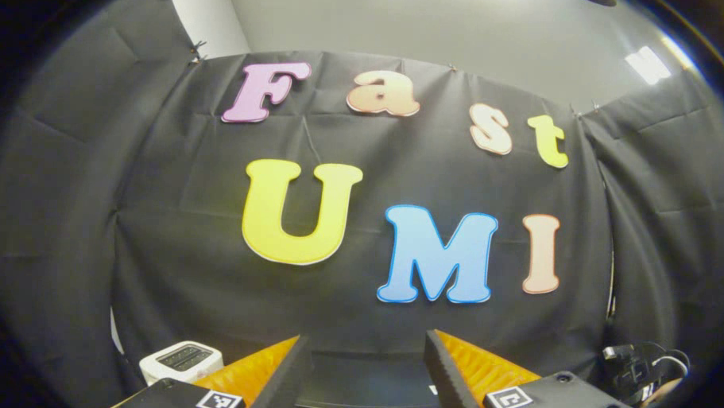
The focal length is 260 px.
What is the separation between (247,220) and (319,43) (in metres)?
2.169

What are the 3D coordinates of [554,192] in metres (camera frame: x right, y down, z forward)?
(0.769, -0.070, 0.807)

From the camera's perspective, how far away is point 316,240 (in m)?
0.696

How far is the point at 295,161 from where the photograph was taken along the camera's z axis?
0.779 metres

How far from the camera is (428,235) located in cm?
71.9

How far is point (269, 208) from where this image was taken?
2.336 feet

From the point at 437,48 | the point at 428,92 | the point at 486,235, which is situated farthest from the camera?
the point at 437,48

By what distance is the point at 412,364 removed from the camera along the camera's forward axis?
1.673 feet

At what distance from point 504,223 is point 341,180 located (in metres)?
0.556

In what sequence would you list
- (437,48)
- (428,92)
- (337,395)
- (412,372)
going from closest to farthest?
(337,395) < (412,372) < (428,92) < (437,48)

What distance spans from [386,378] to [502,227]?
2.053 feet

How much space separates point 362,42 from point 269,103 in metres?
1.588

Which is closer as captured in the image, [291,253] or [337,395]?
[337,395]

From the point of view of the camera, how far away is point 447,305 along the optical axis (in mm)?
666

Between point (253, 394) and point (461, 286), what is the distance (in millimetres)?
727

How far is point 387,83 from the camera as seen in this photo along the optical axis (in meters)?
0.895

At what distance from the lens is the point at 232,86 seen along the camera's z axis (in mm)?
872

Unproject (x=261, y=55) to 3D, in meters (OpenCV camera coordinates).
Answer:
(-0.466, -0.809, 0.940)

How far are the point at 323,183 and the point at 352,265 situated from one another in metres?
0.286

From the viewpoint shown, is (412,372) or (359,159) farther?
(359,159)

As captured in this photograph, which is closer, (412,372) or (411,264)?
(412,372)

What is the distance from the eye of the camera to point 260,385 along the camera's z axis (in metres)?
0.076

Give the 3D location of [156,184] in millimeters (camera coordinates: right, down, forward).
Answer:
(-721, -99, 675)
